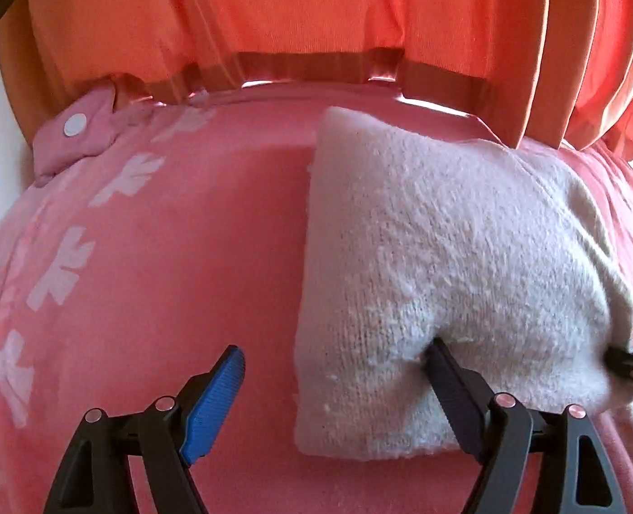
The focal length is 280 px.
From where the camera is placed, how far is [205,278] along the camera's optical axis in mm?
185

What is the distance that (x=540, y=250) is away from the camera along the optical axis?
0.357ft

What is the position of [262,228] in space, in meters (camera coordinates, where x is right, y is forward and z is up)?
(-0.042, 0.213, 0.022)

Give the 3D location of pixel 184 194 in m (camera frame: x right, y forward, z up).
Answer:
(-0.130, 0.248, 0.062)

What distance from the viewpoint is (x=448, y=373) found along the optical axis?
8.3 cm

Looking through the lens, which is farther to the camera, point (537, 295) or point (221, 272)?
point (221, 272)

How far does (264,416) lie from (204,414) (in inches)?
2.62

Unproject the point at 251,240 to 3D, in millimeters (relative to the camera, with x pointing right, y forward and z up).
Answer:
(-48, 206, 13)

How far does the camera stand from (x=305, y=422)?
102 mm

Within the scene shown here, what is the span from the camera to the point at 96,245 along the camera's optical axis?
211 mm

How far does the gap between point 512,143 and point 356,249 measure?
366mm

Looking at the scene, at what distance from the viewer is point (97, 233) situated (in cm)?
22.1

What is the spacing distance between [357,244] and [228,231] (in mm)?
129

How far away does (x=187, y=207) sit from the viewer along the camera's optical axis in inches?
9.29

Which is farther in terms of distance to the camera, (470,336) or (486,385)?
(470,336)

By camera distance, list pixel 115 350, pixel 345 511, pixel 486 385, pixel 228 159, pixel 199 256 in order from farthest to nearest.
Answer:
pixel 228 159
pixel 199 256
pixel 115 350
pixel 345 511
pixel 486 385

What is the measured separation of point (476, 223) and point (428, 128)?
0.284 metres

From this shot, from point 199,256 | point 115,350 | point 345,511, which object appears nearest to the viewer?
point 345,511

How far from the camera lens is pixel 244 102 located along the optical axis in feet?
1.338

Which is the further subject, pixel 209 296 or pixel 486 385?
pixel 209 296

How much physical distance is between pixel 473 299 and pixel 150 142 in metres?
0.450

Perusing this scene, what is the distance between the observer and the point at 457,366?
8.3 cm

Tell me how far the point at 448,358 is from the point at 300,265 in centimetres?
12.0
